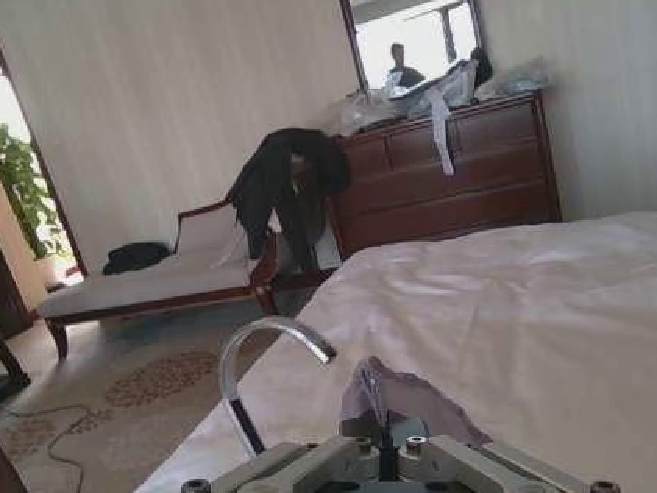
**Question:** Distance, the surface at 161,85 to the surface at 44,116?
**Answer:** 0.99 m.

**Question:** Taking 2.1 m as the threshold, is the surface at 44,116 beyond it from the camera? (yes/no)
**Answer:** Yes.

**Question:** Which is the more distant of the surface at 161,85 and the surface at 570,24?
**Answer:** The surface at 161,85.

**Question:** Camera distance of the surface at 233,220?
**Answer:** 3.89 m.

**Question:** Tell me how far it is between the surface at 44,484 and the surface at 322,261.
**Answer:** 1.86 m.

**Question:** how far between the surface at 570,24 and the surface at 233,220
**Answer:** 2.21 m.

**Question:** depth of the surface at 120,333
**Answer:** 3.98 m.

